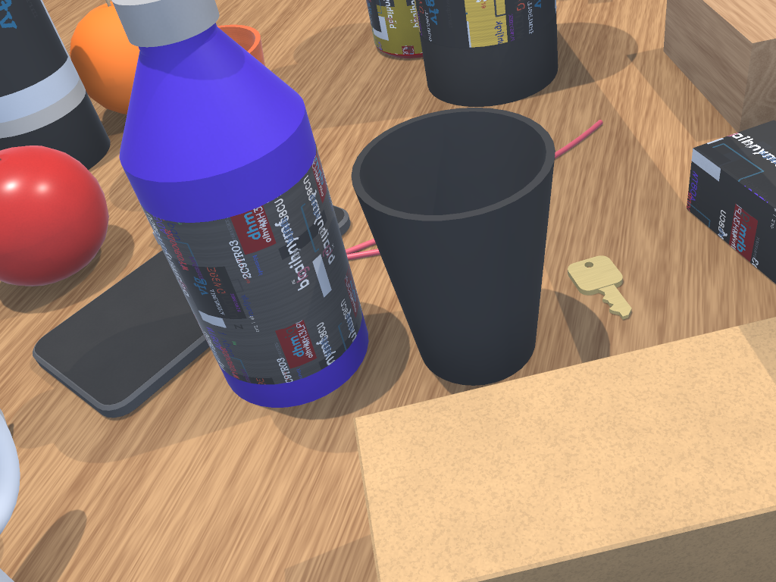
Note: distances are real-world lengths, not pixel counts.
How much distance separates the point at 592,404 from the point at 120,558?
0.592 feet

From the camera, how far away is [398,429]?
0.214m

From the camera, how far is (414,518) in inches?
7.53

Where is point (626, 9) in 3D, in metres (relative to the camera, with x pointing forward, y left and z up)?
(0.540, -0.174, 0.206)

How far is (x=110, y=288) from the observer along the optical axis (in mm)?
383

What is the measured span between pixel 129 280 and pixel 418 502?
0.246 metres

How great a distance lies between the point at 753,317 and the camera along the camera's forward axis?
302 mm

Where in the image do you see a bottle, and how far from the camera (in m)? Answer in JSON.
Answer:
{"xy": [239, 205], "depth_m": 0.245}

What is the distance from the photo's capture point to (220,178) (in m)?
0.237

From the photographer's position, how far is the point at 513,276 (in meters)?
0.260

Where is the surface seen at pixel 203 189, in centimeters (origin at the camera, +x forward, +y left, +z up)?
(23.9, 6.0, 3.3)

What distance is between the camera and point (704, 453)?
190 mm

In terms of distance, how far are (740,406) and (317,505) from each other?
0.150 meters

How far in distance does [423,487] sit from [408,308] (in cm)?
9.7

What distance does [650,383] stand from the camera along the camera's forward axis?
21.0 centimetres

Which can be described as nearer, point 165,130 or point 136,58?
point 165,130

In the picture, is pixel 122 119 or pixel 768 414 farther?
pixel 122 119

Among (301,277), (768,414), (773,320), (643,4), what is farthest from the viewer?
(643,4)

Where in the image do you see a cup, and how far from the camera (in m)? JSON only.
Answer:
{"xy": [467, 256], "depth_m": 0.245}
